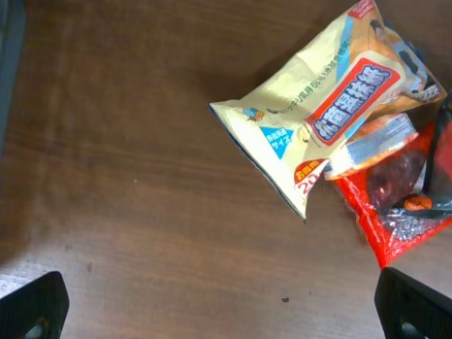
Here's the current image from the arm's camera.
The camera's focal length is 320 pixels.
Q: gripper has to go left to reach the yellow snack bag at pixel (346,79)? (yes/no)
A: no
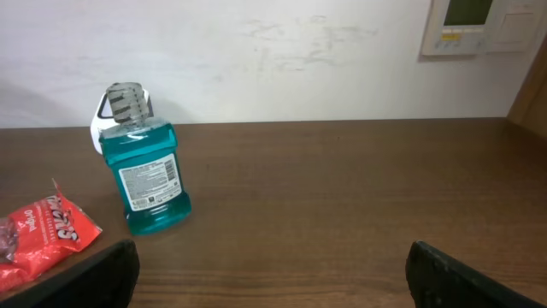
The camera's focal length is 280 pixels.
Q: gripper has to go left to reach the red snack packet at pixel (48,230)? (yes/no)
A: yes
